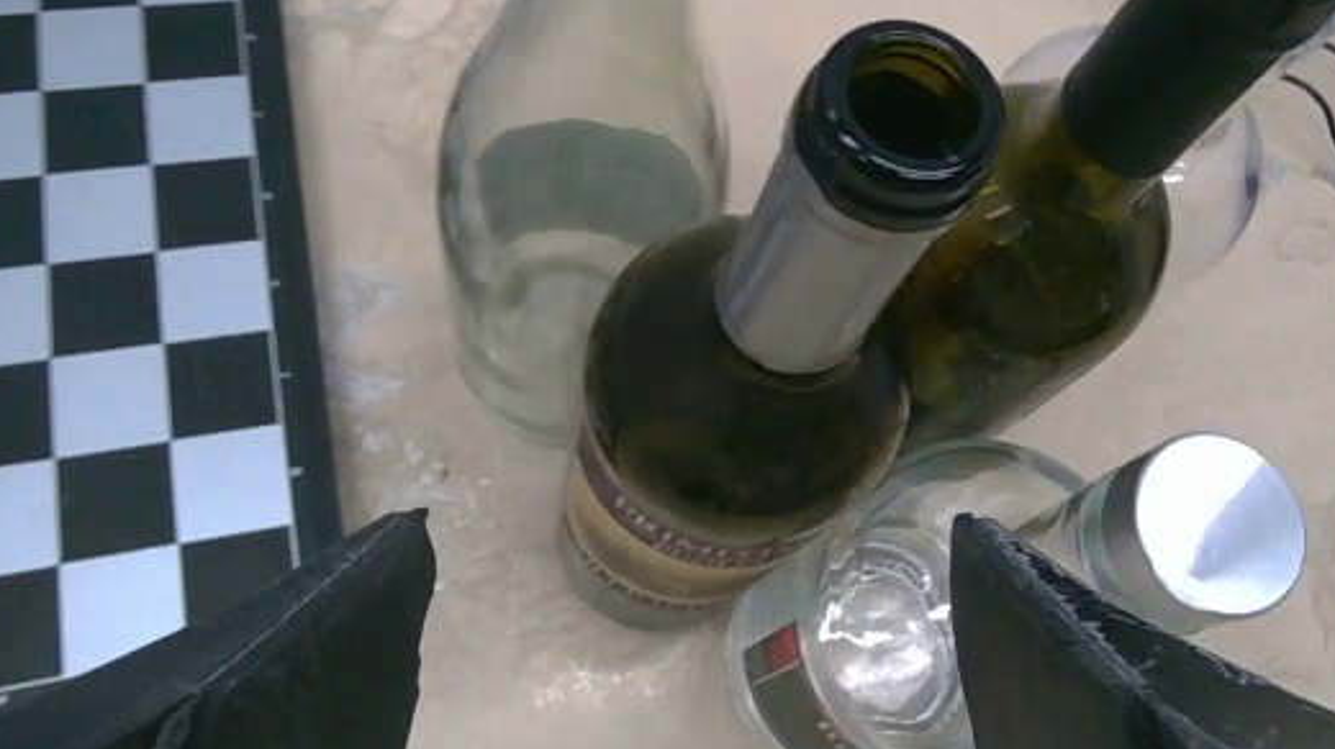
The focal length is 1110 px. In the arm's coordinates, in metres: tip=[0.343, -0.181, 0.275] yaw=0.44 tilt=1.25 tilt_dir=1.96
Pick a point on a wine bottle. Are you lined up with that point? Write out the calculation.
Wine bottle: pixel (743, 393)
Going straight down, the gripper lands at: (583, 711)
Error right in the picture ≈ 0.017 m
Error up in the picture ≈ 0.041 m
Picture right, in the arm's axes = (cos(yaw), sin(yaw)) = (cos(0.44), sin(0.44)) = (0.905, 0.426)
Picture up, in the arm's axes = (-sin(yaw), cos(yaw)) = (-0.426, 0.905)
Move = error right × picture right + error up × picture up = 0.017 × (0.905, 0.426) + 0.041 × (-0.426, 0.905) = (-0.002, 0.044) m
Target = tip + move = (0.343, -0.181) + (-0.002, 0.044) = (0.341, -0.137) m
Distance to move = √((-0.002)² + 0.044²) = 0.044 m
Lined up (within 0.02 m)? 0.044 ≥ 0.02, so no
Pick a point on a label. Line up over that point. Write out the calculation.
Label: pixel (774, 663)
Going straight down, the gripper lands at: (583, 711)
Error right in the picture ≈ 0.051 m
Error up in the picture ≈ 0.008 m
Picture right, in the arm's axes = (cos(yaw), sin(yaw)) = (cos(0.44), sin(0.44)) = (0.905, 0.426)
Picture up, in the arm's axes = (-sin(yaw), cos(yaw)) = (-0.426, 0.905)
Move = error right × picture right + error up × picture up = 0.051 × (0.905, 0.426) + 0.008 × (-0.426, 0.905) = (0.043, 0.029) m
Target = tip + move = (0.343, -0.181) + (0.043, 0.029) = (0.386, -0.152) m
Distance to move = √(0.043² + 0.029²) = 0.052 m
Lined up to begin with (within 0.02 m)? 0.052 ≥ 0.02, so no
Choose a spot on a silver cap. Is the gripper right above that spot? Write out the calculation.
Silver cap: pixel (1205, 521)
Going straight down, the gripper lands at: (583, 711)
Error right in the picture ≈ 0.093 m
Error up in the picture ≈ 0.012 m
Picture right, in the arm's axes = (cos(yaw), sin(yaw)) = (cos(0.44), sin(0.44)) = (0.905, 0.426)
Picture up, in the arm's axes = (-sin(yaw), cos(yaw)) = (-0.426, 0.905)
Move = error right × picture right + error up × picture up = 0.093 × (0.905, 0.426) + 0.012 × (-0.426, 0.905) = (0.079, 0.050) m
Target = tip + move = (0.343, -0.181) + (0.079, 0.050) = (0.422, -0.131) m
Distance to move = √(0.079² + 0.050²) = 0.093 m
Lined up (within 0.02 m)? 0.093 ≥ 0.02, so no
